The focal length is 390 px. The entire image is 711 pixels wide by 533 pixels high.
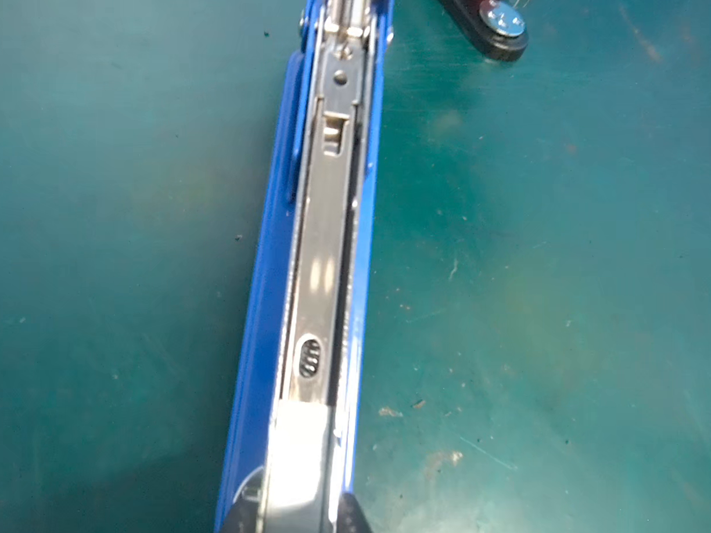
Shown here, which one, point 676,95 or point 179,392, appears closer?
point 179,392

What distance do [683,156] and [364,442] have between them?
24.6 cm

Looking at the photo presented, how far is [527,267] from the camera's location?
0.181 m

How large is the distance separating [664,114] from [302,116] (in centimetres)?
26.1

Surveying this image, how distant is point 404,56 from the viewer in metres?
0.216

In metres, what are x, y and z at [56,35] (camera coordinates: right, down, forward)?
(-0.127, -0.092, 0.150)

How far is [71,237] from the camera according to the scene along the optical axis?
0.119 metres

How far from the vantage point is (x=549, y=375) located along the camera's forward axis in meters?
0.162

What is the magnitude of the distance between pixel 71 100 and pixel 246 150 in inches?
2.78

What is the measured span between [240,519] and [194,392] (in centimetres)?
4.6

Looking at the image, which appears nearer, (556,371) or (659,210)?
(556,371)

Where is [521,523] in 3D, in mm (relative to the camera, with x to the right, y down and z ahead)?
(52, 78, 134)

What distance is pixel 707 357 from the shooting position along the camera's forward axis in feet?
0.635

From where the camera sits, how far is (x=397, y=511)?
121 millimetres

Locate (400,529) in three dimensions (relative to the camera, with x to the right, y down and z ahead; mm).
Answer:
(13, 75, 119)

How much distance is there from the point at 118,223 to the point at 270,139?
70 mm

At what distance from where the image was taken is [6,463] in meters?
0.089

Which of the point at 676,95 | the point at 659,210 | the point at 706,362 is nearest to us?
the point at 706,362

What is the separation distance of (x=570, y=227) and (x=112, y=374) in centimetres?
20.0

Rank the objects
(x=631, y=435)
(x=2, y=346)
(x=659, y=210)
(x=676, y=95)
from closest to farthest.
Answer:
(x=2, y=346) → (x=631, y=435) → (x=659, y=210) → (x=676, y=95)

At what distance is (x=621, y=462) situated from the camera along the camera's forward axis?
0.157m

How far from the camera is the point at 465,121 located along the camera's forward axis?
209 mm
